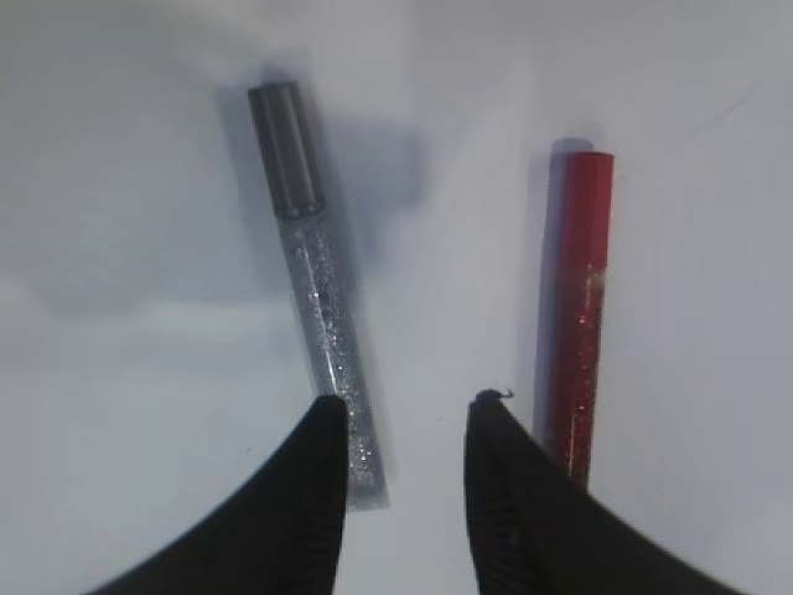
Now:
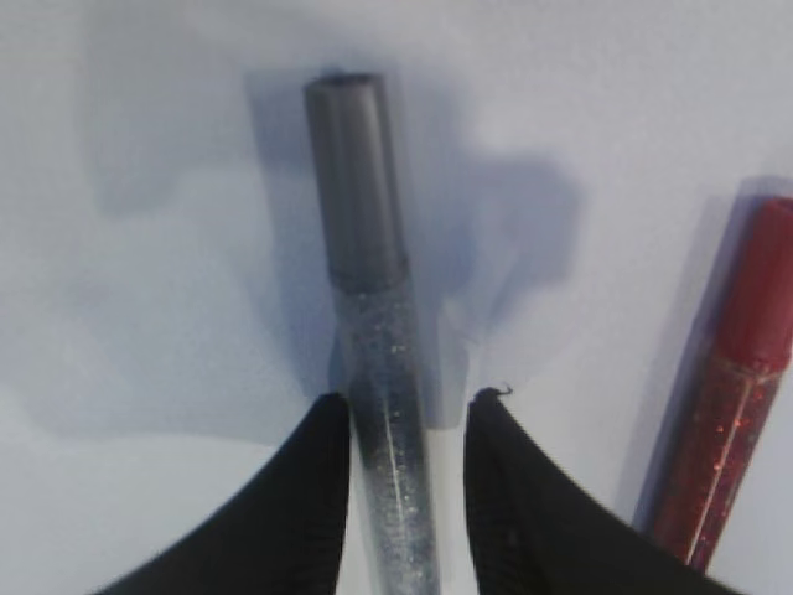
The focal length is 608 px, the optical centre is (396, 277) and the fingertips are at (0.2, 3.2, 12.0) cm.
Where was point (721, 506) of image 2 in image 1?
[589, 382]
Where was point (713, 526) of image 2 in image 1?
[586, 400]
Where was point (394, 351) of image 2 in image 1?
[320, 260]
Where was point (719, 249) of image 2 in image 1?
[549, 191]
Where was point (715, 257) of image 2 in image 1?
[547, 197]
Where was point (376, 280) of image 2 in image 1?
[303, 208]
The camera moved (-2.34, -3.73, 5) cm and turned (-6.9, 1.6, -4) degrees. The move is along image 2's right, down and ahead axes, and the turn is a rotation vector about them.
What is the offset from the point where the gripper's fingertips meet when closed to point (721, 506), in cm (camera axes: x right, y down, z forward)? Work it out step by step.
In image 1: (589, 382)
Lens distortion: small
With the camera's turn undone = (589, 382) rotated by (6.9, -1.6, 4) degrees = (563, 320)
Shift in y = 320 - 506 = -186 px
Pixels from centre = 320 - 277 = 43 px
Depth = (focal length * move down - pixels from centre * move ahead) / shift = (608 * (-3.73) - 43 * 5) / (-186) = (-2267.84 - 215) / (-186) = -2482.84 / (-186) = 13.3 cm
Right of the camera ~ 7.0 cm
Down from the camera ~ 4.9 cm
Offset = (right, down, depth) - fingertips = (7.0, 4.9, 13.3) - (0.2, 3.2, 12.0) = (6.8, 1.7, 1.3) cm
Between the fingers? no
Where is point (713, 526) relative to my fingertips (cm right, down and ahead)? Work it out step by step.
In image 1: (586, 400)
Lens distortion: small
With the camera's turn undone = (586, 400) rotated by (6.9, -1.6, 4) degrees = (558, 337)
Shift in y = 337 - 526 = -189 px
Pixels from centre = 337 - 277 = 60 px
Depth = (focal length * move down - pixels from centre * move ahead) / shift = (608 * (-3.73) - 60 * 5) / (-189) = (-2267.84 - 300) / (-189) = -2567.84 / (-189) = 13.6 cm
Right of the camera = (x - centre x) * depth / focal length = (713 - 396) * 13.6 / 608 = 7.1 cm
Down from the camera = (y - centre y) * depth / focal length = (526 - 277) * 13.6 / 608 = 5.6 cm
Offset = (right, down, depth) - fingertips = (7.1, 5.6, 13.6) - (0.2, 3.2, 12.0) = (6.9, 2.4, 1.6) cm
Between the fingers? no
